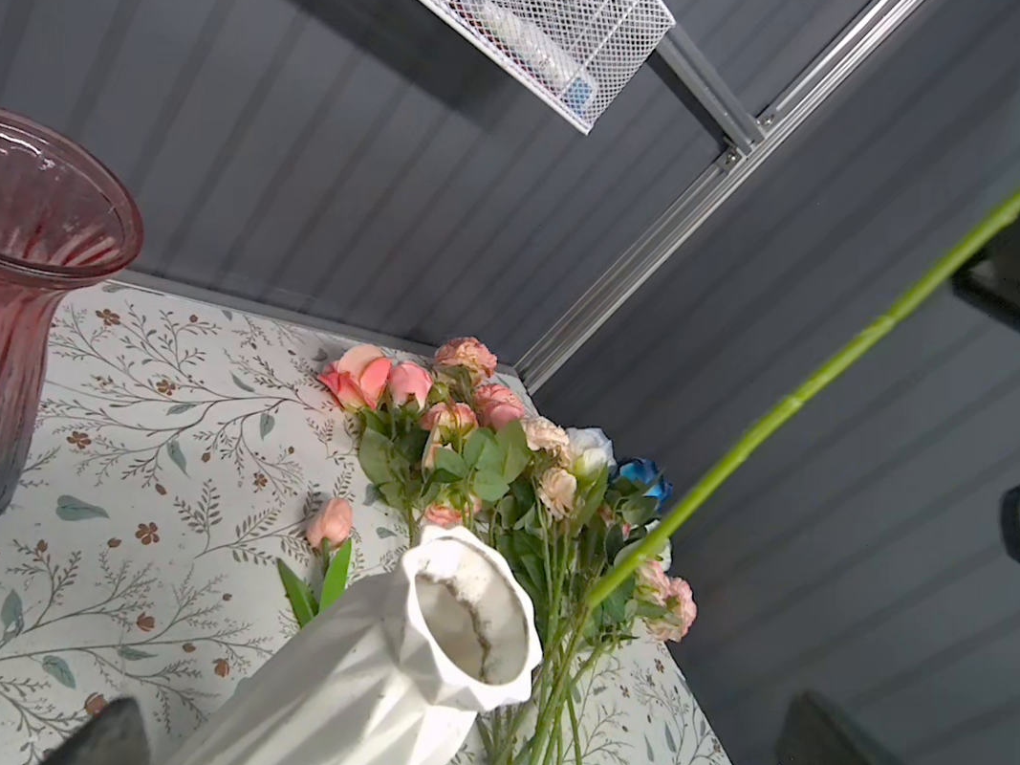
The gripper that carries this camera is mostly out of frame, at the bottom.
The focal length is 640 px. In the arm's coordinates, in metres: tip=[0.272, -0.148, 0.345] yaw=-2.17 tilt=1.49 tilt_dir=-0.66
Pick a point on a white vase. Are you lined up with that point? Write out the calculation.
White vase: pixel (351, 714)
Going straight down, the gripper lands: below the image
Error right in the image: about 0.054 m
Error up in the image: about 0.089 m
Image right, in the arm's axes = (cos(yaw), sin(yaw)) = (cos(-2.17), sin(-2.17)) = (-0.564, -0.826)
Image up, in the arm's axes = (-sin(yaw), cos(yaw)) = (0.826, -0.564)
Move = error right * image right + error up * image up = 0.054 * (-0.564, -0.826) + 0.089 * (0.826, -0.564) = (0.043, -0.095) m
New position = tip + move = (0.272, -0.148) + (0.043, -0.095) = (0.315, -0.243) m
Length of the move = sqrt(0.043^2 + (-0.095)^2) = 0.104 m
Lined up (within 0.02 m)? 0.104 >= 0.02, so no
